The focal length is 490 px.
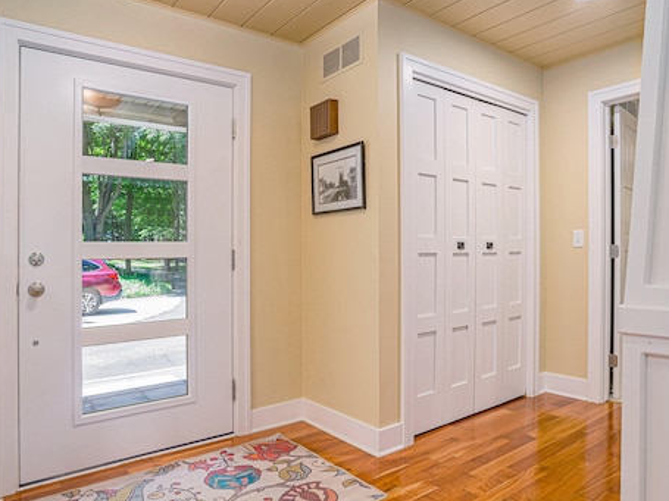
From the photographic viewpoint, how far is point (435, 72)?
9.32 feet

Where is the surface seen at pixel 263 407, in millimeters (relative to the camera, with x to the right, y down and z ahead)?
(-422, 943, 2930)

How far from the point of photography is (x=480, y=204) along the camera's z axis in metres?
3.16

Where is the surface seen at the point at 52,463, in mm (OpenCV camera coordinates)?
(-1310, 990, 2266)

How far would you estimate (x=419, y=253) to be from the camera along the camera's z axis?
280 cm

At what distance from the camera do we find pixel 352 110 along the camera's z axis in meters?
2.73

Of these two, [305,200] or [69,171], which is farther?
[305,200]

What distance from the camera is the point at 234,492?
6.99 ft

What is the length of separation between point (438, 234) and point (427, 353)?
70cm

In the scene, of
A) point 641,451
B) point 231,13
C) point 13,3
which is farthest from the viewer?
point 231,13

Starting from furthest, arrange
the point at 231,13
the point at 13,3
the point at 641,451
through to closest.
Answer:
the point at 231,13
the point at 13,3
the point at 641,451

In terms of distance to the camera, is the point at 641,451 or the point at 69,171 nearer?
the point at 641,451

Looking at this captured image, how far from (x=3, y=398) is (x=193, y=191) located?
1305 mm

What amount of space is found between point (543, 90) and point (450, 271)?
1.65 meters

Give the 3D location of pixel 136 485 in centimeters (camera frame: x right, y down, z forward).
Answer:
(-89, 106, 220)

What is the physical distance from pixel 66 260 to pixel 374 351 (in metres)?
1.57

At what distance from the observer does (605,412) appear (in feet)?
10.3

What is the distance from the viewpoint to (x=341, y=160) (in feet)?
9.06

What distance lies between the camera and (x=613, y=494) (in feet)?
6.90

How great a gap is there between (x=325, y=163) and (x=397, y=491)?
1.77 meters

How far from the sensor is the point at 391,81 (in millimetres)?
2629

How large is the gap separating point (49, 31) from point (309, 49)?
1414mm

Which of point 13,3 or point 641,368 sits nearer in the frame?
point 641,368
